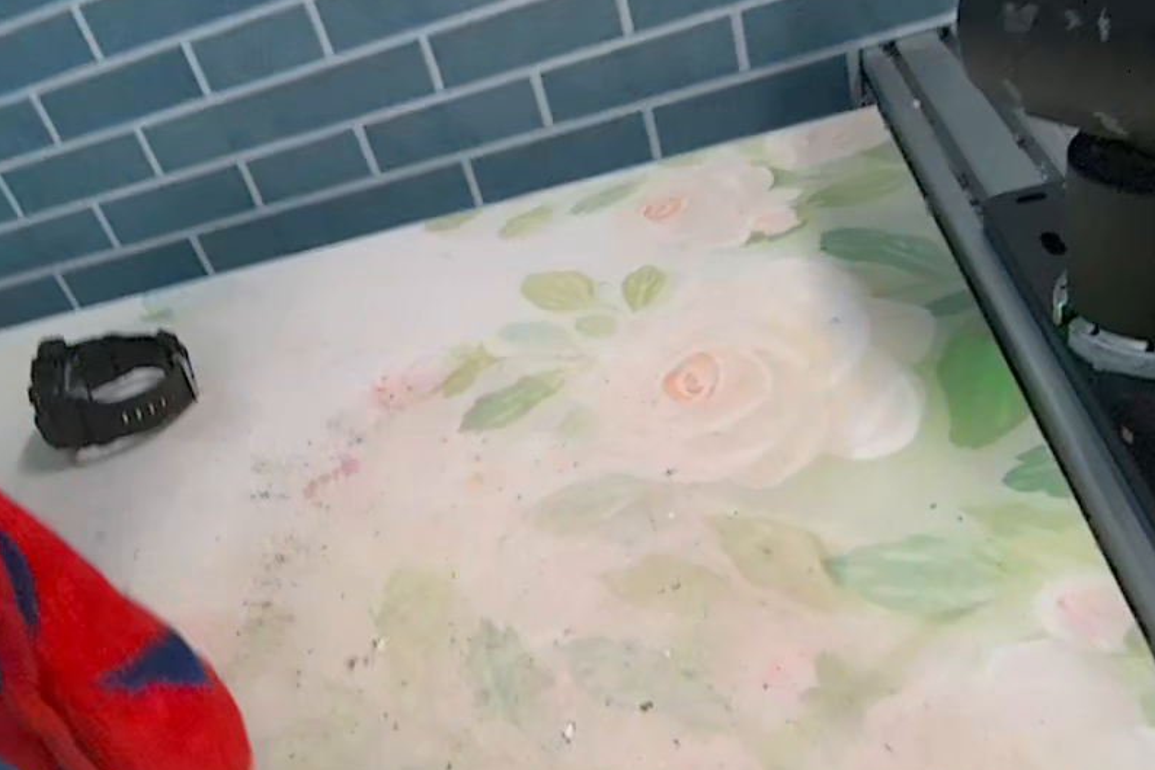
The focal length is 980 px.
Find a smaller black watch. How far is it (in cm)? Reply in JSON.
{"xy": [74, 368], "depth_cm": 52.1}
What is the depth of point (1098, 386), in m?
0.304
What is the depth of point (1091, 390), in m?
0.304
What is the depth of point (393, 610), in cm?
33.8
